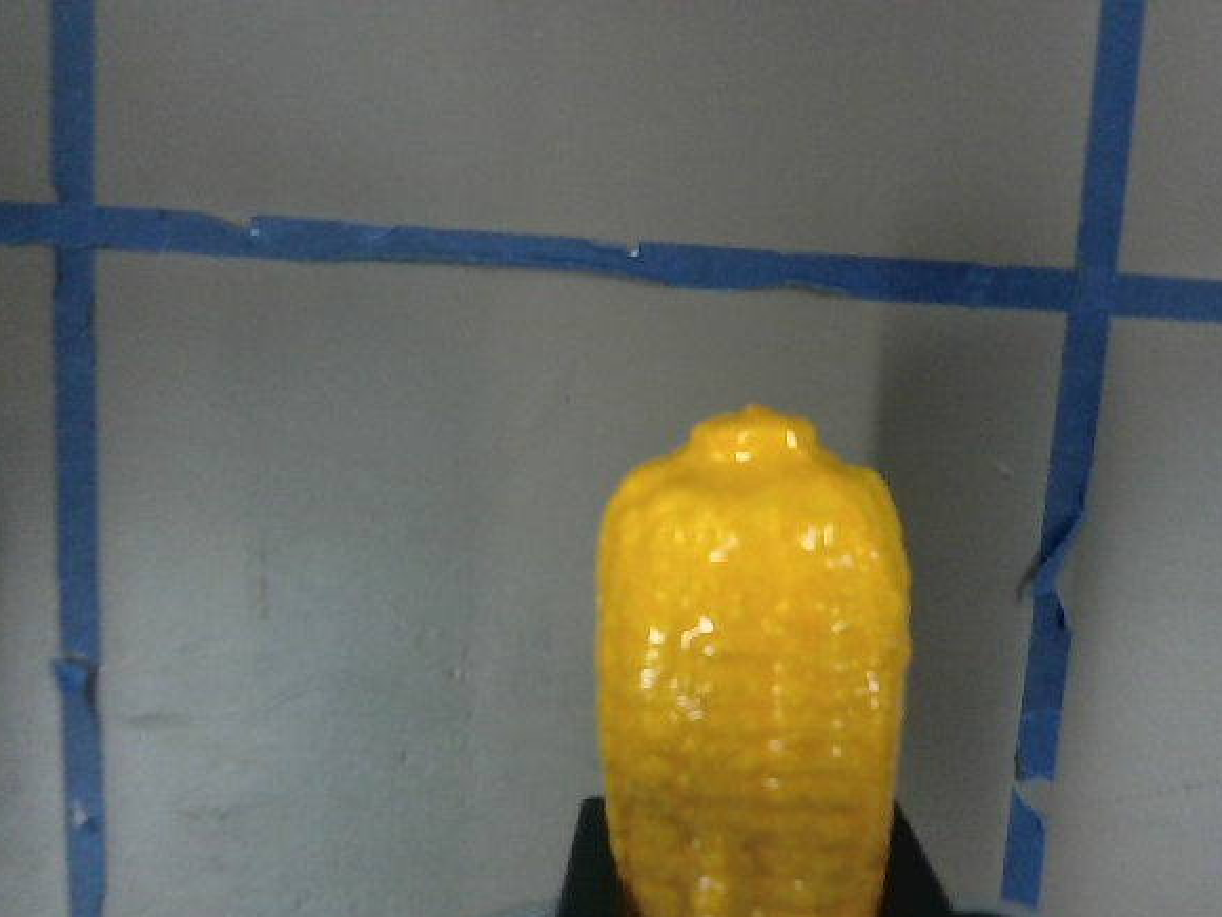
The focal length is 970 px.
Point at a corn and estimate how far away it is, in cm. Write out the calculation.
Location: (756, 697)
Opposite edges: (598, 707), (903, 707)
Span in pixels = 903 - 598 = 305 px
Actual span ≈ 4.1 cm
Distance from the camera = focal length * actual span / span in pixels = 970 * 4.1 / 305 = 13.0 cm
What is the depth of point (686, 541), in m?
0.129
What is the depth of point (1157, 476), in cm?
23.5
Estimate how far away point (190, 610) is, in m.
0.241
